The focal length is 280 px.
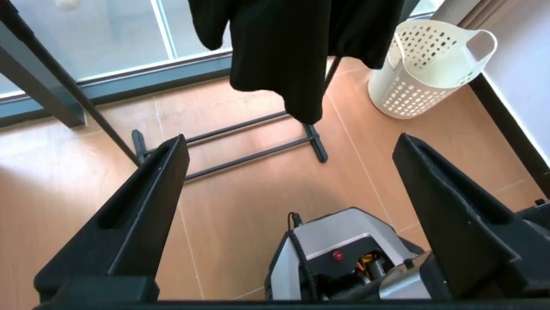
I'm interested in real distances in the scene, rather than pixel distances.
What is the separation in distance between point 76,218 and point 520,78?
2276mm

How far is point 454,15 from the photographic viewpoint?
1427mm

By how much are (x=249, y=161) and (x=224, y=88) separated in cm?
42.0

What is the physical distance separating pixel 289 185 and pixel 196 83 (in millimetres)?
714

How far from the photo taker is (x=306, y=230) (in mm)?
993

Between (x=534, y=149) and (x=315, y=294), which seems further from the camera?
(x=534, y=149)

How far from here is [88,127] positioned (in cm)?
129.8

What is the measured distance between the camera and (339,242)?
97.3 centimetres

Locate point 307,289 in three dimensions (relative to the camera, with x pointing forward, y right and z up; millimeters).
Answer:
(926, 116, -452)

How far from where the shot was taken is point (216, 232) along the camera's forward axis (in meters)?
1.17

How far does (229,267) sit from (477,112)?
5.530 feet

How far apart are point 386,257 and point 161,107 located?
1195 mm

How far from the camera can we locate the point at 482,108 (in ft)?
5.58

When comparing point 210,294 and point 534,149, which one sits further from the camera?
point 534,149

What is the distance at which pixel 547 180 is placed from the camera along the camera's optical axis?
4.842 ft

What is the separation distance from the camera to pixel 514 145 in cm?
159.9

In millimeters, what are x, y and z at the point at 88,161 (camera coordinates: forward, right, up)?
(1237, -821, -33)

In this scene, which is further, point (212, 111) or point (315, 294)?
point (212, 111)

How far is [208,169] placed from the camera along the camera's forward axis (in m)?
1.26

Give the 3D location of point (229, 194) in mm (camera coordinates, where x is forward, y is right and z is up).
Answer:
(1242, -193, -177)

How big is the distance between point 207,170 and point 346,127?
2.511 feet
